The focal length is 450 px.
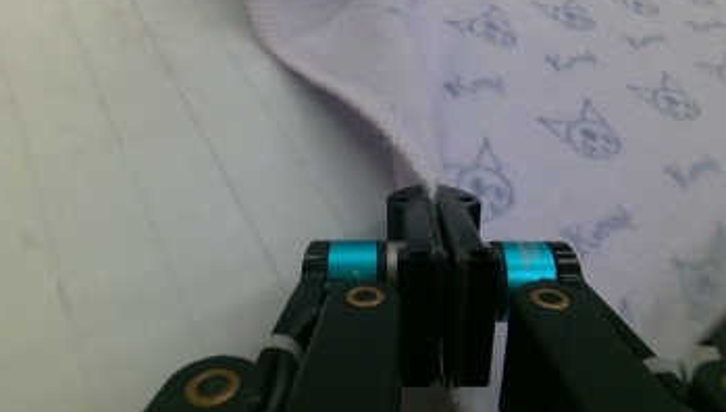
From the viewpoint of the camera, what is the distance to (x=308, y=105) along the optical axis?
0.140 meters

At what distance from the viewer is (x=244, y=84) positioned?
142 millimetres

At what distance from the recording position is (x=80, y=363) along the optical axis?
0.088 m

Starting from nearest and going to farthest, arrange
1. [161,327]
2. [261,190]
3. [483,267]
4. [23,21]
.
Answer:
[483,267] < [161,327] < [261,190] < [23,21]

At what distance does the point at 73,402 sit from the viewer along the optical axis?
84mm

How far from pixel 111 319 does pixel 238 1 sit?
12.4cm

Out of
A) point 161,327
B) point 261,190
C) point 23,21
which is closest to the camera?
point 161,327

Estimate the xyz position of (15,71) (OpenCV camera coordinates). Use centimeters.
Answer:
(-9.6, -3.7, 12.9)

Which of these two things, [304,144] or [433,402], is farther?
[304,144]

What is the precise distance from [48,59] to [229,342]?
0.103m

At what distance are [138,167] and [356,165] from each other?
5.6 cm

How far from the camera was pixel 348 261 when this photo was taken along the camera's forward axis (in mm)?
81

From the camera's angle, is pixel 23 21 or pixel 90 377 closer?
pixel 90 377

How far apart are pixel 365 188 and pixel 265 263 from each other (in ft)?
0.110

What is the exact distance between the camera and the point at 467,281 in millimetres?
72

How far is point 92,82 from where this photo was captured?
0.132 metres

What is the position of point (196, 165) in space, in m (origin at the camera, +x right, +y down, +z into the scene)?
(-0.043, -0.011, 0.120)

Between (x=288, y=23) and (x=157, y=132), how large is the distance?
2.58 inches

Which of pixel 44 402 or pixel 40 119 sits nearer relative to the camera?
pixel 44 402

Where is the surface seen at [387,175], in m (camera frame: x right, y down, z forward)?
(0.007, -0.008, 0.117)

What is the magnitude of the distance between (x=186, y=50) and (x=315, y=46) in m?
0.041

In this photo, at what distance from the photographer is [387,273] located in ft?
0.262

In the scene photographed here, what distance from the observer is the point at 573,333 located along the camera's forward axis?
0.200ft
